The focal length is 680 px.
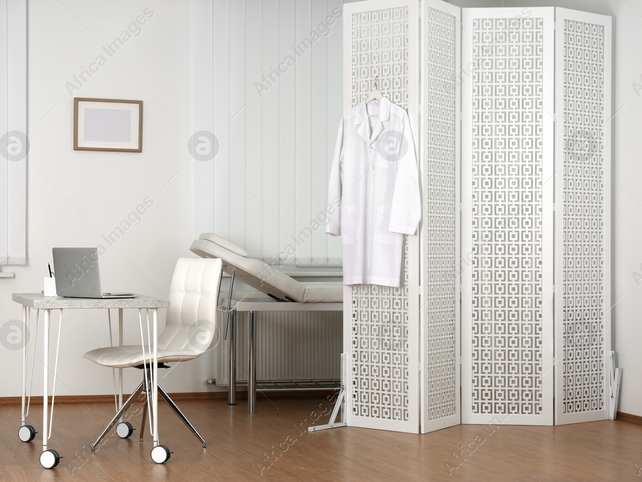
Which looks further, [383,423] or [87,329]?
[87,329]

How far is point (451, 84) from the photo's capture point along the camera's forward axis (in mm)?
4035

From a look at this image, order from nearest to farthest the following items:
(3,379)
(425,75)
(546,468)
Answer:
(546,468), (425,75), (3,379)

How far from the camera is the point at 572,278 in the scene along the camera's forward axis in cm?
416

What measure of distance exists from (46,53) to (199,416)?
2.73 m

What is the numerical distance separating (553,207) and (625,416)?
1.37 metres

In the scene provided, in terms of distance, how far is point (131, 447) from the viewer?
11.3 ft

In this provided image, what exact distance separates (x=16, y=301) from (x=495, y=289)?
263 centimetres

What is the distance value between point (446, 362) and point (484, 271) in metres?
0.58

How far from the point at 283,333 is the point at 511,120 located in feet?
7.37

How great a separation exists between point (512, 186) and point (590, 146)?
1.96 ft

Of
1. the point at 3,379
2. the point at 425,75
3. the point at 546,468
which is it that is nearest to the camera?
the point at 546,468

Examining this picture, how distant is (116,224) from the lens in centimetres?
487

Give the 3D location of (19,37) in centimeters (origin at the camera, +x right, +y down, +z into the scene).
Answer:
(-209, -141, 467)

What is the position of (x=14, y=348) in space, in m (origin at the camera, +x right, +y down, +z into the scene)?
(-2.11, 0.74, 4.64)

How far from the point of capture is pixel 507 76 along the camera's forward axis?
4085 millimetres

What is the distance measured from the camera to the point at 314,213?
525 cm

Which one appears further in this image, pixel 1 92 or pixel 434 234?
pixel 1 92

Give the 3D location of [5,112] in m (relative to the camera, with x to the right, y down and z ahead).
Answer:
(-2.18, -0.88, 4.65)

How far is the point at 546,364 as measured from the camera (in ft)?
13.3

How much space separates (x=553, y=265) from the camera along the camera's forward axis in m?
4.08

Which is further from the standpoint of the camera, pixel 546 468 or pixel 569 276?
pixel 569 276

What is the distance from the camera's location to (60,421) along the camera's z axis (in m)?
4.09
